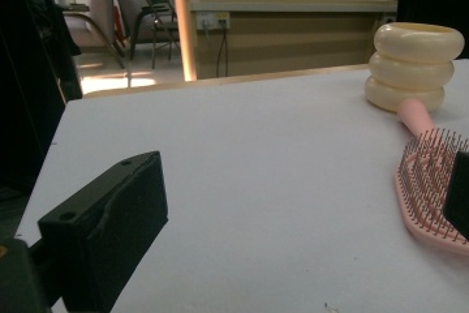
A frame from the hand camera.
<question>I'm wondering whether the cream holder at column 417, row 47 is less wide than 43 millimetres.
Options: No | Yes</question>
<answer>No</answer>
<question>Which one is closer up, the handle at column 413, row 115 or the brush at column 425, row 167?
Options: the handle | the brush</question>
<answer>the brush</answer>
<question>What is the direct line distance between the cream holder at column 417, row 47 and the handle at column 413, row 115?
Options: 37 millimetres | 80 millimetres | 54 millimetres | 25 millimetres</question>
<answer>80 millimetres</answer>
